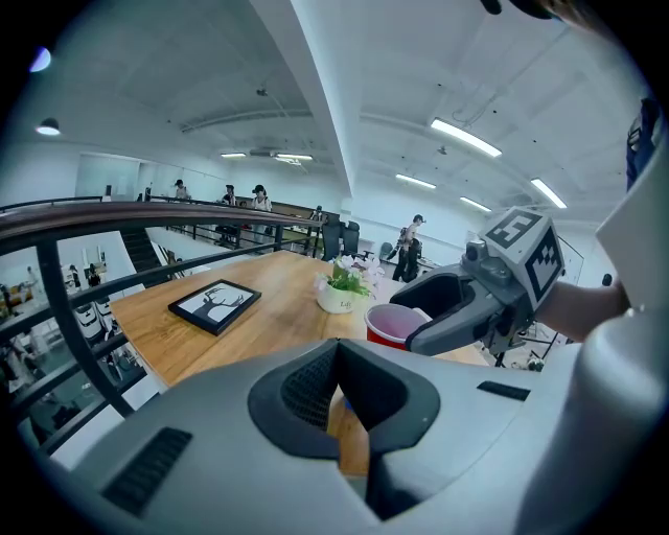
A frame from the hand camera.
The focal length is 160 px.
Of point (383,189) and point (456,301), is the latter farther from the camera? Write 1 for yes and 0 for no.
0
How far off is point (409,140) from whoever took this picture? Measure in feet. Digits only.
9.5
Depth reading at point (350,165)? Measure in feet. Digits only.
10.9
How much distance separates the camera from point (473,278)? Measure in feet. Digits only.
0.5
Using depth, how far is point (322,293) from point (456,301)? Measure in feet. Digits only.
1.2
